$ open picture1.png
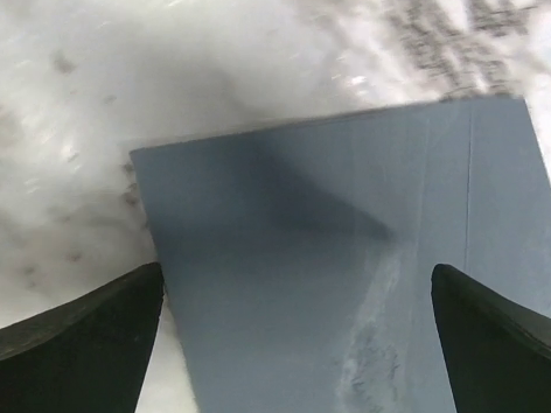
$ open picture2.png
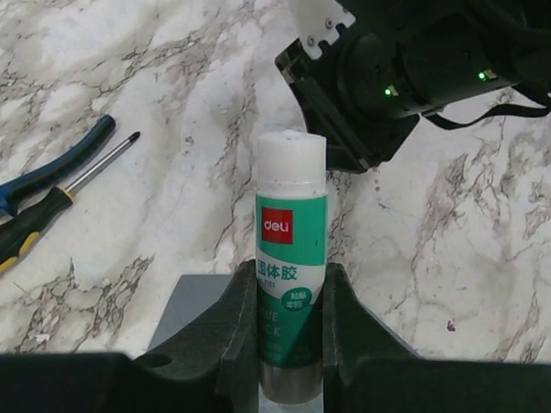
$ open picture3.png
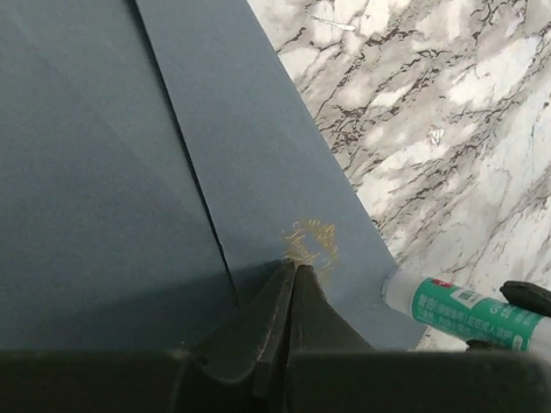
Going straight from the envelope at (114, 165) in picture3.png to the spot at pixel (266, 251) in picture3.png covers 5.5 centimetres.
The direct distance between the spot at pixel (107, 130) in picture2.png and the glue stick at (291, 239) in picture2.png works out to 30.2 centimetres.
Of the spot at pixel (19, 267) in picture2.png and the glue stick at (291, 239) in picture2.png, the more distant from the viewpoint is the spot at pixel (19, 267) in picture2.png.
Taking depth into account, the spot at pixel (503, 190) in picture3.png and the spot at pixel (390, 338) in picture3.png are 10.9 centimetres apart.
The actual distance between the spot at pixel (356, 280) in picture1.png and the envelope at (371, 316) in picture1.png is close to 1.8 centimetres.
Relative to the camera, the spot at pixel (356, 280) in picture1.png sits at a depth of 16.8 centimetres.
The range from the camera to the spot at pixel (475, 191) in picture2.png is 43.1 centimetres.
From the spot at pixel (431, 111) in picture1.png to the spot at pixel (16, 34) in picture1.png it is 12.3 centimetres.
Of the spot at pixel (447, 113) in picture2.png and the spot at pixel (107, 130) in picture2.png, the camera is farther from the spot at pixel (447, 113) in picture2.png.
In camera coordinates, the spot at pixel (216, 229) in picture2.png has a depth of 37.8 centimetres.
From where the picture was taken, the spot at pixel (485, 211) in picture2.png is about 42.7 centimetres away.
